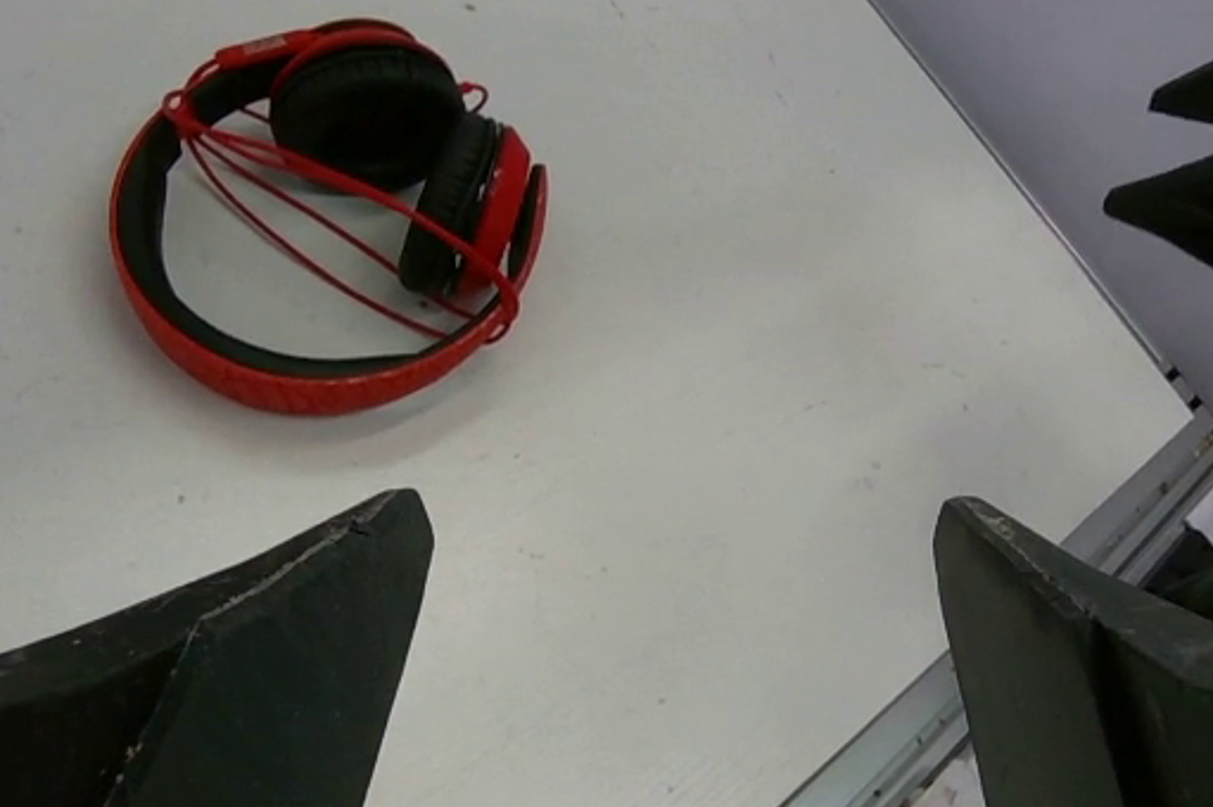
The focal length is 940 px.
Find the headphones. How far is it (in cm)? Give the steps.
Position in the image: (366, 117)
Opposite edges: (205, 68), (443, 376)
Size in the image = sqrt((443 - 205)**2 + (376 - 68)**2) = 389 px
True size ~ 17.4 cm
Distance from the camera = focal length * true size / size in the image = 940 * 17.4 / 389 = 42.0 cm
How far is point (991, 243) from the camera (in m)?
0.720
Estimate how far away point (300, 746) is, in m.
0.103
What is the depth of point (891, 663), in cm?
49.2
